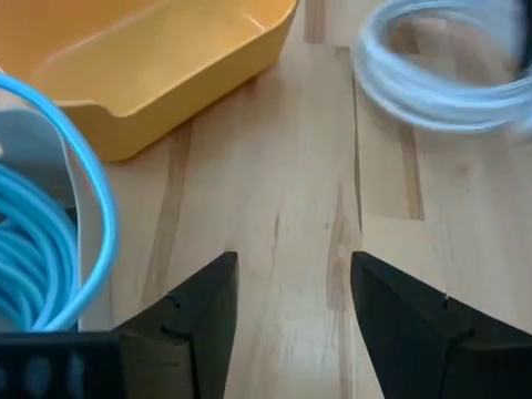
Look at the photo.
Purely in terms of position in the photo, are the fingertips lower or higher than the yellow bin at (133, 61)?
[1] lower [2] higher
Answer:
1
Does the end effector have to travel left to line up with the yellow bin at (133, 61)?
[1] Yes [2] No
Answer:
1
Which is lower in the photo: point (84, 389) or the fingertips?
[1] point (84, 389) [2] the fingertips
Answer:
1
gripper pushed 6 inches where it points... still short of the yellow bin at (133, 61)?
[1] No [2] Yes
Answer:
2
